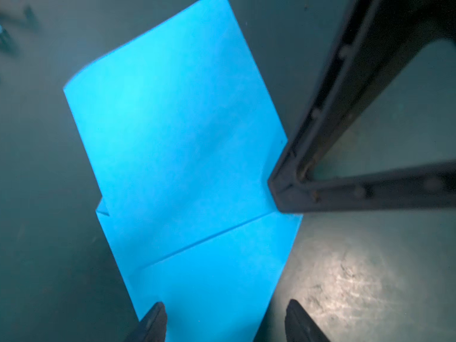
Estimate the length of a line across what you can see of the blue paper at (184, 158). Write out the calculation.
Actual size ~ 18.5 cm
Edge pixels: (135, 38), (255, 332)
Size in the image = sqrt((255 - 135)**2 + (332 - 38)**2) = 318 px
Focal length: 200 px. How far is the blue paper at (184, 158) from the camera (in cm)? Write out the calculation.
Distance = focal length * actual size / size in the image = 200 * 18.5 / 318 = 11.6 cm
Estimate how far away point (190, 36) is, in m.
0.128
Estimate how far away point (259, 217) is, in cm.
11.5
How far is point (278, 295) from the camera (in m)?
0.113
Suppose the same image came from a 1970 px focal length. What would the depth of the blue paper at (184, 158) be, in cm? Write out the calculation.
Distance = focal length * actual size / size in the image = 1970 * 18.5 / 318 = 114.6 cm
